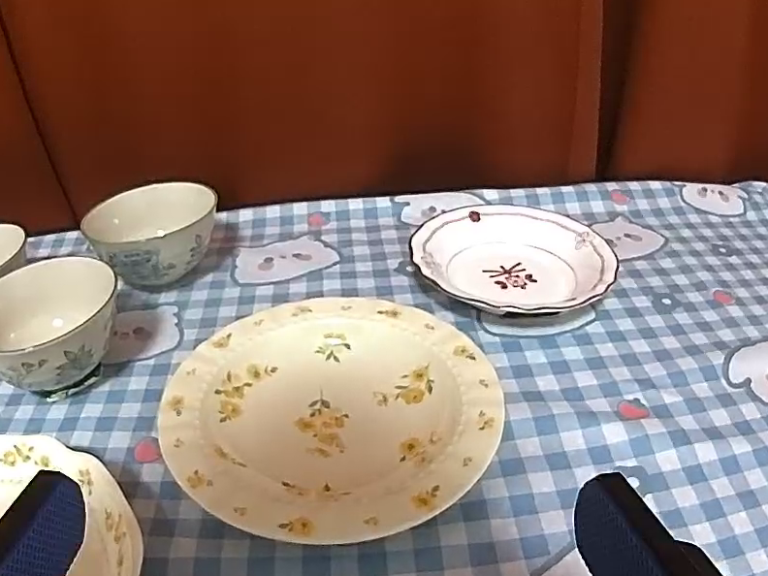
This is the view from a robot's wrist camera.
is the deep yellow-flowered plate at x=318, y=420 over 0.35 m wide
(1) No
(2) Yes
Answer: 1
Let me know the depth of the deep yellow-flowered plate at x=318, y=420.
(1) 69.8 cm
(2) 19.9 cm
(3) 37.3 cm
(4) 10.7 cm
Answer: 3
